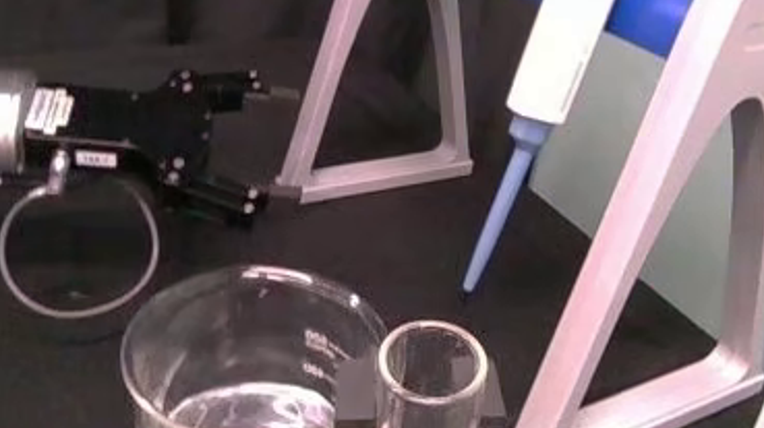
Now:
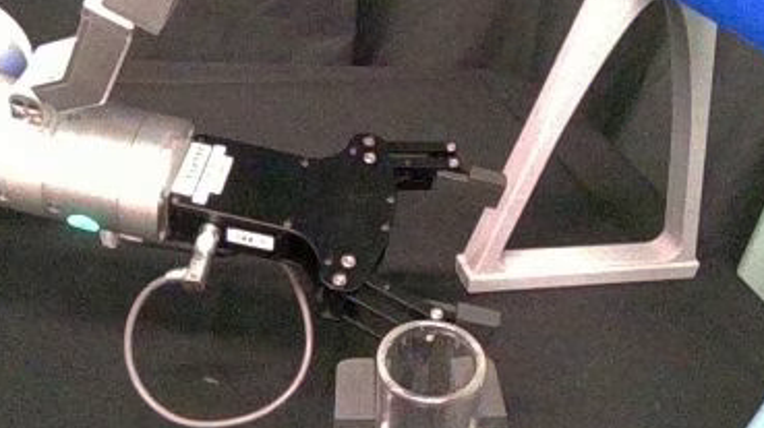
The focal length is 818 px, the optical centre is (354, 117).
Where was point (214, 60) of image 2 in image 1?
[36, 51]
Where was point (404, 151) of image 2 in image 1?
[216, 82]
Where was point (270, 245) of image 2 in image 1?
[113, 162]
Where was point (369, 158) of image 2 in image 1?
[187, 87]
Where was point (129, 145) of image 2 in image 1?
out of view
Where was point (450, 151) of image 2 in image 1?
[253, 77]
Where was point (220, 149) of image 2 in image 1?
[62, 92]
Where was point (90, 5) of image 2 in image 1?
out of view
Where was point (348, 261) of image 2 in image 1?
[179, 163]
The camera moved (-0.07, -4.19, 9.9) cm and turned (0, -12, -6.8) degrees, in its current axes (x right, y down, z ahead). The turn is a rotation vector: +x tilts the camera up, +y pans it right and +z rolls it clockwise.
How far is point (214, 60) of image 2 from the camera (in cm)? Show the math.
Same point in image 1: (36, 51)
Lens distortion: small
With the camera's turn undone = (36, 51) rotated by (0, 12, 6.8) degrees = (230, 29)
Parallax in y = 29 - 60 = -31 px
Pixels from centre = 29 - 117 = -88 px
Depth = (focal length * move down - pixels from centre * move ahead) / parallax = (818 * (-4.19) - (-88) * 9.9) / (-31) = (-3427.42 - (-871.2)) / (-31) = -2556.22 / (-31) = 82.5 cm
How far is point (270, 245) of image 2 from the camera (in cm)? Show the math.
Same point in image 1: (113, 162)
Lens distortion: small
With the camera's turn undone = (113, 162) rotated by (0, 12, 6.8) degrees = (287, 142)
Parallax in y = 142 - 245 = -103 px
Pixels from centre = 142 - 117 = 25 px
Depth = (focal length * move down - pixels from centre * move ahead) / parallax = (818 * (-4.19) - 25 * 9.9) / (-103) = (-3427.42 - 247.5) / (-103) = -3674.92 / (-103) = 35.7 cm
